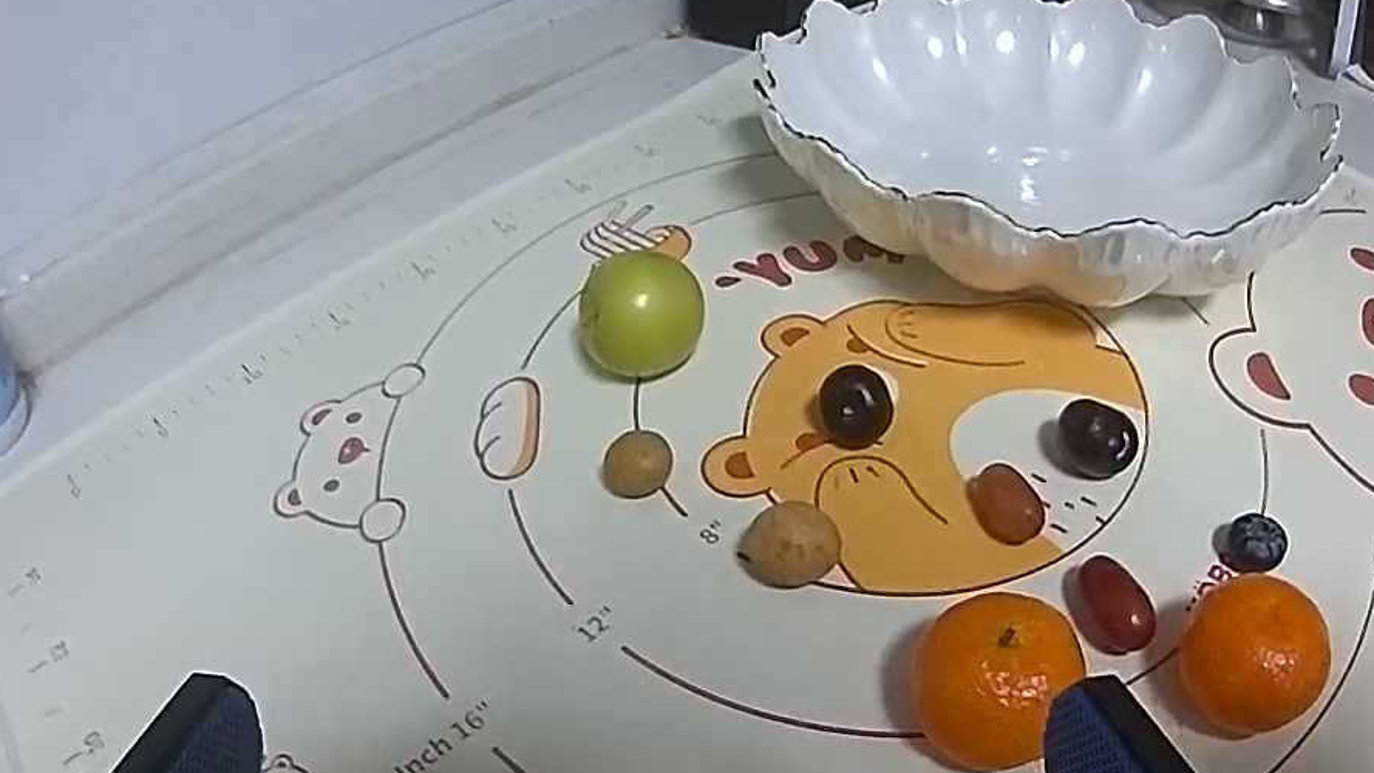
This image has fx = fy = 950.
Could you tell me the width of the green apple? That'd be about 4.7cm.
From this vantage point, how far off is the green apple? Its depth is about 34.8cm.
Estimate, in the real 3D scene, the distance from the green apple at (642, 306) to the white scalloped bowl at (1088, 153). Straight line: 28.5cm.
